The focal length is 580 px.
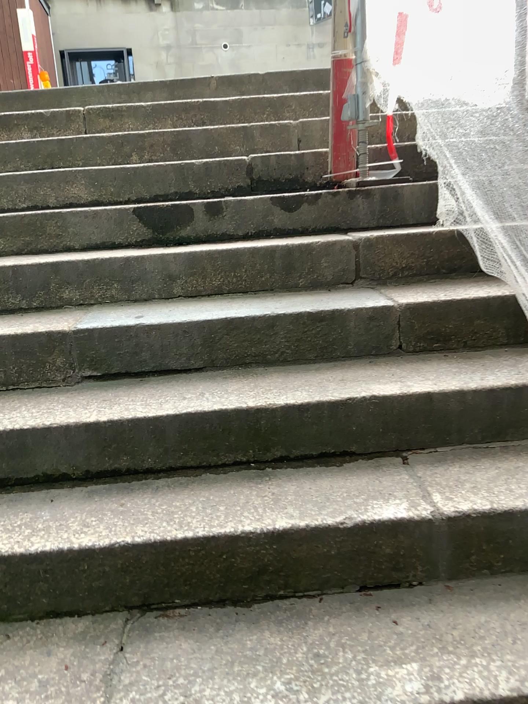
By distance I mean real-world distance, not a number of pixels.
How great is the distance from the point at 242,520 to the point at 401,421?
54cm

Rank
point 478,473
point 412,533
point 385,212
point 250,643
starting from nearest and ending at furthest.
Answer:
point 250,643 → point 412,533 → point 478,473 → point 385,212

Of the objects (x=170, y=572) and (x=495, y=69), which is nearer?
(x=170, y=572)

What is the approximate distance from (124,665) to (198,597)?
0.74 feet

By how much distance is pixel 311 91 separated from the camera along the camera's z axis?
327 cm

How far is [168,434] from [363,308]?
74cm

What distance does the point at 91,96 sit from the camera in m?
3.31

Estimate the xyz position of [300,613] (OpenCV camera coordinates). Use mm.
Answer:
(79, 575, 1245)

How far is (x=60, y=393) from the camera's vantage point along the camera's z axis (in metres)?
1.73

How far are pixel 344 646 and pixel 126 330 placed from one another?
1103 millimetres

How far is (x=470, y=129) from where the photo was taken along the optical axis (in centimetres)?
173

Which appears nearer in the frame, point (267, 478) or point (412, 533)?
point (412, 533)

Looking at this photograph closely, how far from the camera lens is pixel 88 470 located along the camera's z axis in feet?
5.17

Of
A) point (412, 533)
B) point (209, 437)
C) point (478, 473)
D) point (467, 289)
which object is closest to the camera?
point (412, 533)

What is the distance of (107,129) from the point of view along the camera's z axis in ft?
10.1

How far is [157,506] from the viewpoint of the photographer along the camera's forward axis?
4.58ft

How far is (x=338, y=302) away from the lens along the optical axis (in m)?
1.92

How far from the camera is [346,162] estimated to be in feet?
8.42

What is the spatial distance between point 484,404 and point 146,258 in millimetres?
1252

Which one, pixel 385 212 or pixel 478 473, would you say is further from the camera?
pixel 385 212

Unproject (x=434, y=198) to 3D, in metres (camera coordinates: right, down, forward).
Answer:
(0.72, -0.61, 2.43)

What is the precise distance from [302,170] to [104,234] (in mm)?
960

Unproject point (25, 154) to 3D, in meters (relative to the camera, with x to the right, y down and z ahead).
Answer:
(-1.16, -0.92, 2.83)
